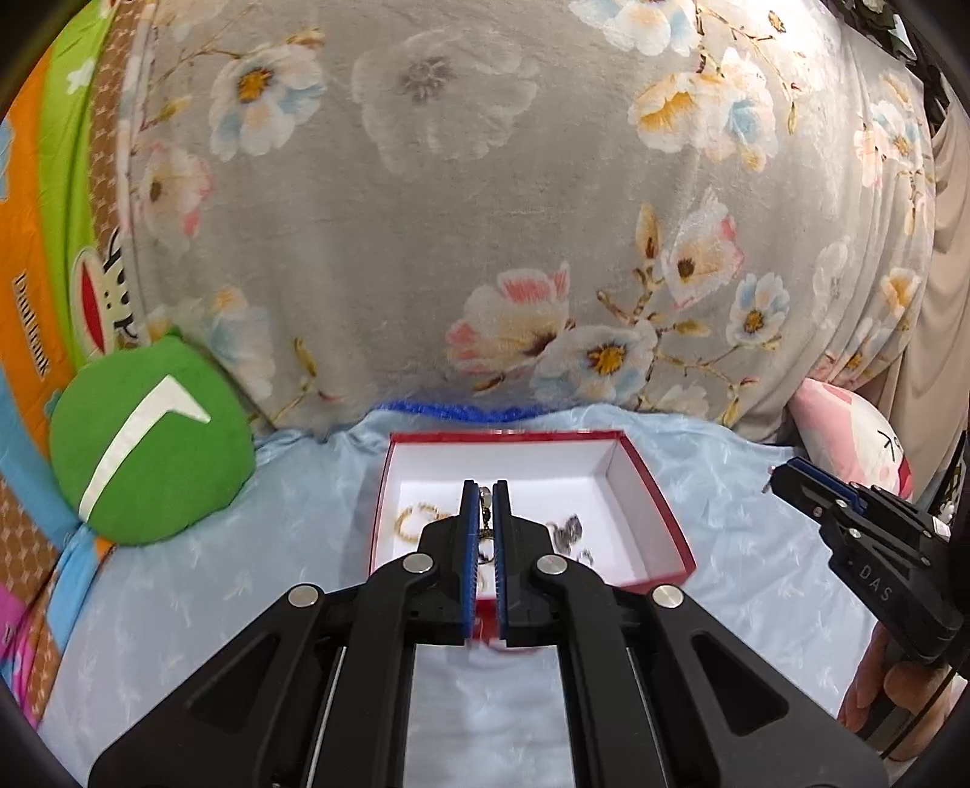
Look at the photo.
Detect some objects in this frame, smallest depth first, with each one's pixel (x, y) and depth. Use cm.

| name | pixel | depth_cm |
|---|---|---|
| silver earring | [562, 543] | 43.6 |
| white box with red rim | [631, 536] | 45.1 |
| silver earring | [573, 527] | 45.3 |

